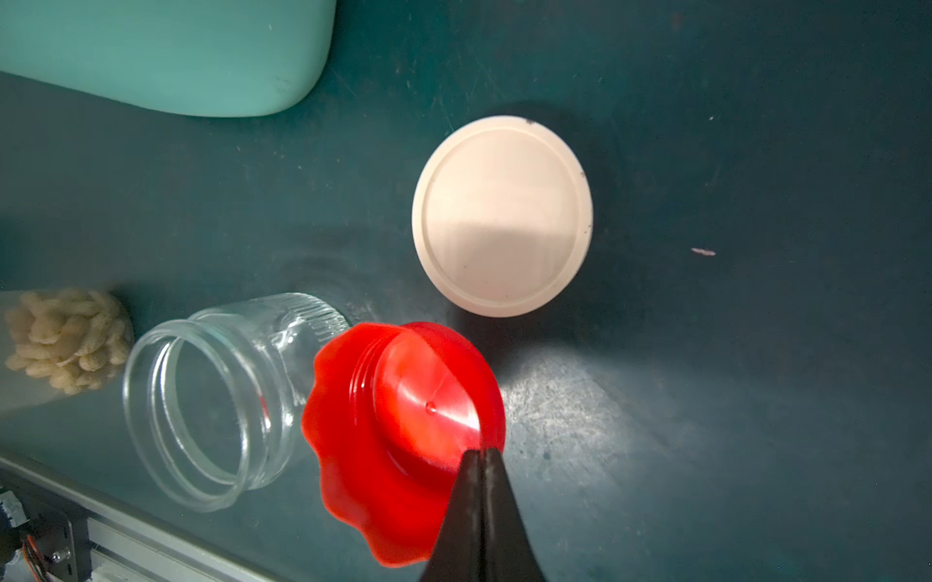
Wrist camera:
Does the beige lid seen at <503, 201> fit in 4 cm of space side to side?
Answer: Nope
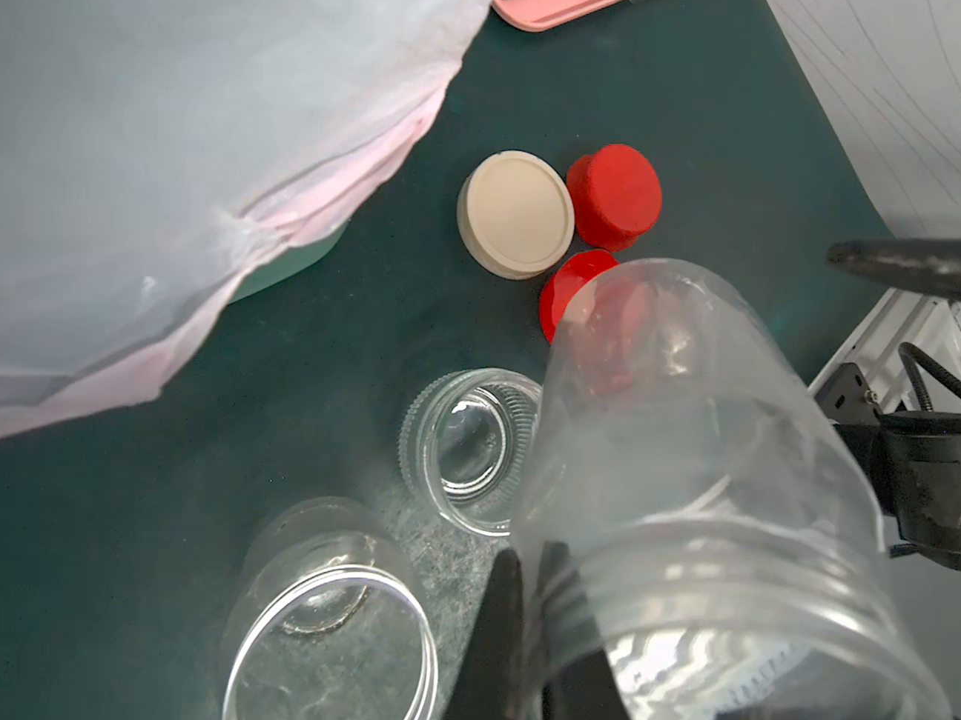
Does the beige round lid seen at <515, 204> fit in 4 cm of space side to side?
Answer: Nope
